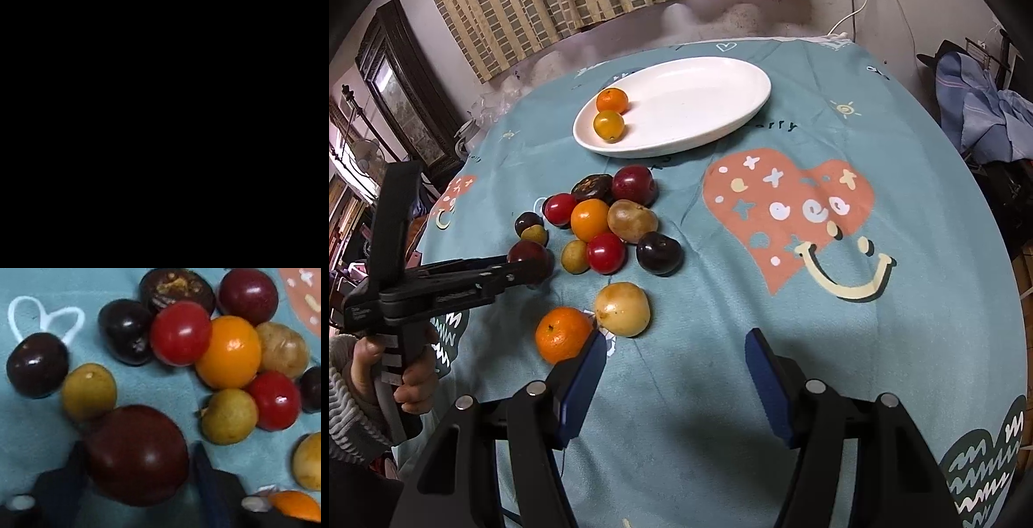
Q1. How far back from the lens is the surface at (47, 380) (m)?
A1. 0.121

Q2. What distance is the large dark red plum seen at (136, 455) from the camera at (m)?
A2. 0.102

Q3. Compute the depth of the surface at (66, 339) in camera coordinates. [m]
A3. 0.144

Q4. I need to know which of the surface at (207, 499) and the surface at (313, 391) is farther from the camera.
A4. surface at (313, 391)

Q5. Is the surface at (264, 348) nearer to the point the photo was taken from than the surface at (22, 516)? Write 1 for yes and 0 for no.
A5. 0

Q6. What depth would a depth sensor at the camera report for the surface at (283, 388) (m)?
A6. 0.147

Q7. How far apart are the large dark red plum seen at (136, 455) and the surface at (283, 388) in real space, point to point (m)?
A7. 0.090

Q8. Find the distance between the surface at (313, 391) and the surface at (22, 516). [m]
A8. 0.165

